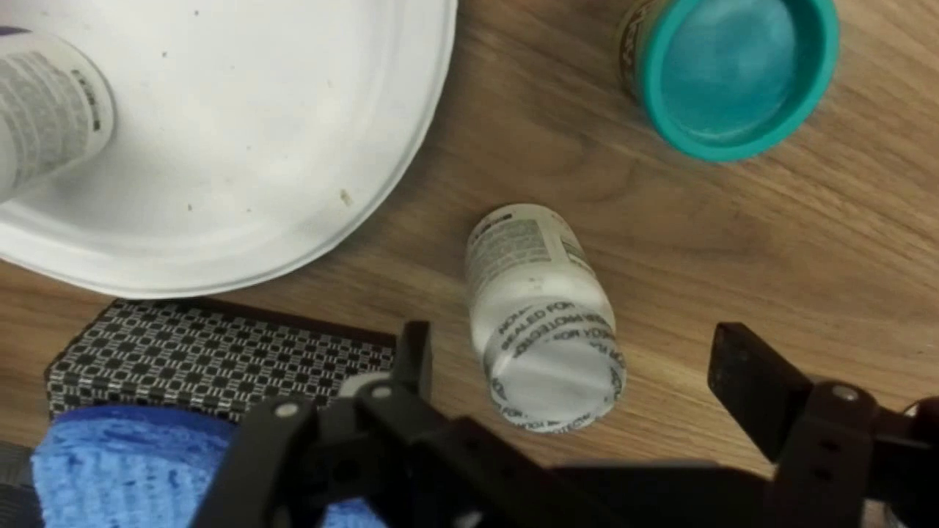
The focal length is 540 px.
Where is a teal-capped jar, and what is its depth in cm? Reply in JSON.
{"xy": [733, 66], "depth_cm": 14.7}
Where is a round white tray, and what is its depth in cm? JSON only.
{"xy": [294, 147], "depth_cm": 19.9}
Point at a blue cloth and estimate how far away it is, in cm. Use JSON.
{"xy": [140, 461], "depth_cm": 16.1}
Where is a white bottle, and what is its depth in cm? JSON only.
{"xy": [48, 109], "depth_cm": 15.3}
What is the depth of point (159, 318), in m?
0.20
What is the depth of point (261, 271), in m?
0.20
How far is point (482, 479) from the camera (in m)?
0.08
